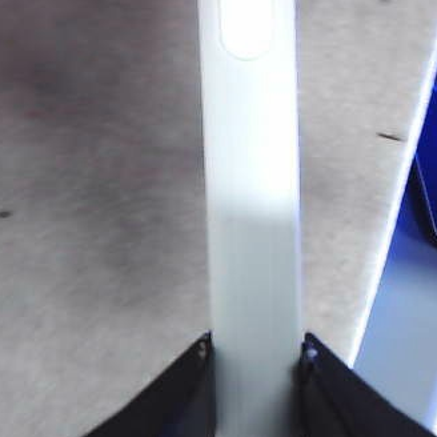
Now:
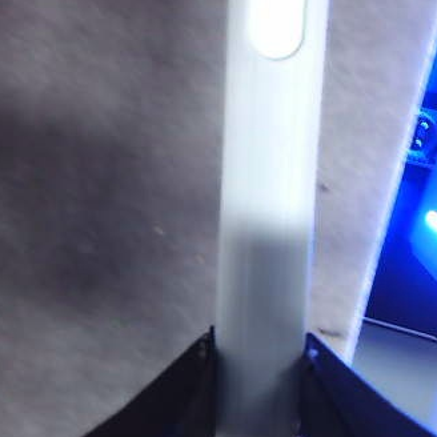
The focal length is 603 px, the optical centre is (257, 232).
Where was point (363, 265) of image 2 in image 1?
[417, 67]
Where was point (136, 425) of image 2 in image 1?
on the gripper
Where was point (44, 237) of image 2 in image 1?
[140, 50]
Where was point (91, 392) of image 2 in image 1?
[179, 186]
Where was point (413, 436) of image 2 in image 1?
on the gripper
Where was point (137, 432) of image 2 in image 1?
on the gripper
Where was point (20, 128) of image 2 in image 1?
out of view
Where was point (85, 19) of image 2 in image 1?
out of view
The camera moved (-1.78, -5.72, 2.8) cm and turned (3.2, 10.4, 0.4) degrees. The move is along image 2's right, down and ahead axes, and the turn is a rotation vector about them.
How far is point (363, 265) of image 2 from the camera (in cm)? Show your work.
In image 1: (417, 67)
Lens distortion: small
Without the rotation = (417, 67) rotated by (-3.2, -10.4, -0.4) degrees = (302, 106)
Parallax in y = 106 - 265 = -159 px
Pixels from centre = 106 - 232 = -126 px
Depth = (focal length × move down - pixels from centre × move ahead) / parallax = (603 × (-5.72) - (-126) × 2.8) / (-159) = (-3449.16 - (-352.8)) / (-159) = -3096.36 / (-159) = 19.5 cm
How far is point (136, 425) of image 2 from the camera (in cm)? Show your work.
In image 1: it moves with the camera, so can't triangulate
Estimated depth ≈ 9.1 cm
